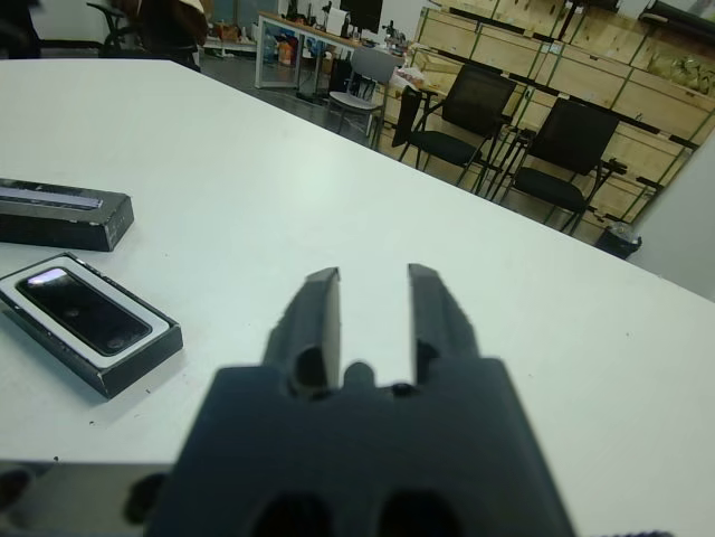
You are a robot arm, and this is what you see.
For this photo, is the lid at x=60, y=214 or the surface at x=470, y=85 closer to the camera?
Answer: the lid at x=60, y=214
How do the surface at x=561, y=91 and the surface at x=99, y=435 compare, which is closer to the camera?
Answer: the surface at x=99, y=435
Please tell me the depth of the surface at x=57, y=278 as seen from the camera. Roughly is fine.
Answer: about 21 centimeters
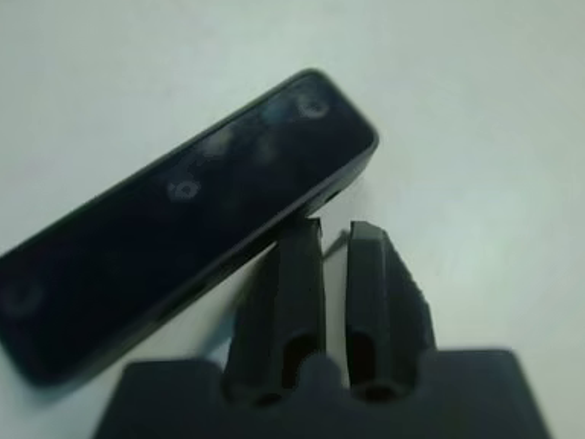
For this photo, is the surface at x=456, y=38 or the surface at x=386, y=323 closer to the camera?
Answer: the surface at x=386, y=323
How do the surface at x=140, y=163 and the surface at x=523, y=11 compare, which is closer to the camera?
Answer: the surface at x=140, y=163
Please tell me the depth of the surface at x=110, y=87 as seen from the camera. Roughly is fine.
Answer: about 13 centimeters
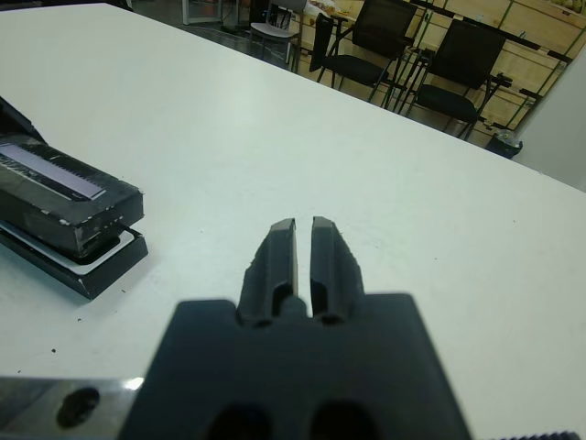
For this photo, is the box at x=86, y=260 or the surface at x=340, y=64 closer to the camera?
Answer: the box at x=86, y=260
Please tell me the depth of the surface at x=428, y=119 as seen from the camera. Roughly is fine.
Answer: about 237 centimeters
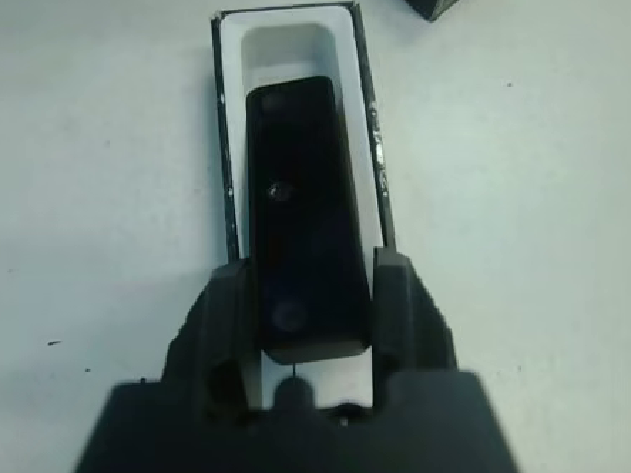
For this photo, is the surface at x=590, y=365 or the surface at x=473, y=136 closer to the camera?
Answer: the surface at x=590, y=365
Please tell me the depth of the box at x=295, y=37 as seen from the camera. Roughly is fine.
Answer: about 15 centimeters
